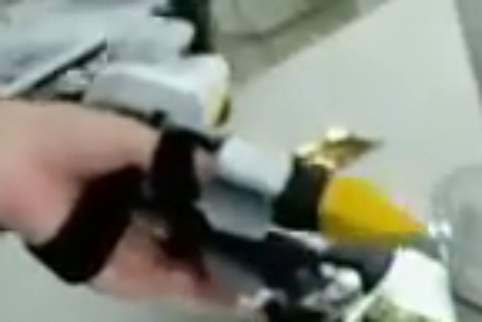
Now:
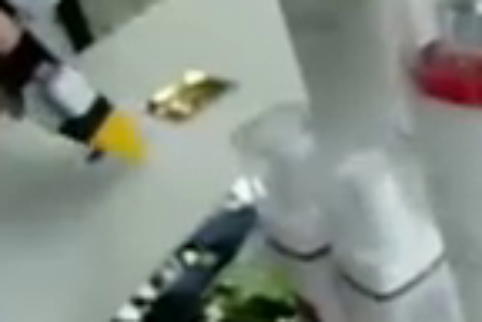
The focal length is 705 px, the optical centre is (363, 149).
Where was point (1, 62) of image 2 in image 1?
moved
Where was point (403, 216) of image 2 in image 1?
out of view
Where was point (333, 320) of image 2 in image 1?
out of view
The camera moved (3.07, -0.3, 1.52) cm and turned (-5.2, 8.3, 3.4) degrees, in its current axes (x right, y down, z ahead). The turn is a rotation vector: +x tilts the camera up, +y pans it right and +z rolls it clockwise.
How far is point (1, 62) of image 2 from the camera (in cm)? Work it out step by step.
In image 1: it moved, so can't triangulate
Depth by eye ~ 39.4 cm
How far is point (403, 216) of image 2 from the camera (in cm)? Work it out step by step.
In image 1: out of view, so can't triangulate
Depth by eye ~ 19.9 cm
